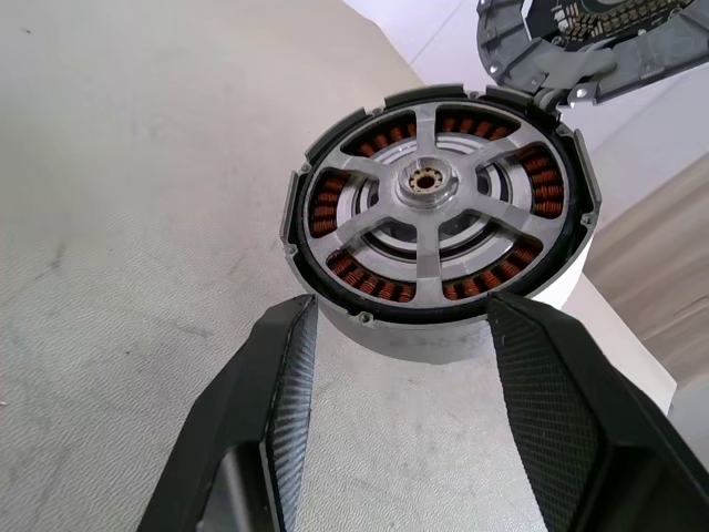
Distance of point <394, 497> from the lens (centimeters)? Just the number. 15.9
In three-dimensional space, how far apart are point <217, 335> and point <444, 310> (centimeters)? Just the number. 8.7
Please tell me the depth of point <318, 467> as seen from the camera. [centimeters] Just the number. 14.9
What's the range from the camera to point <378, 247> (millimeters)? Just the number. 124
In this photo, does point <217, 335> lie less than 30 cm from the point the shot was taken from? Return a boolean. true
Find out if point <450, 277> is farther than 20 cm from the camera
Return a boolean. false
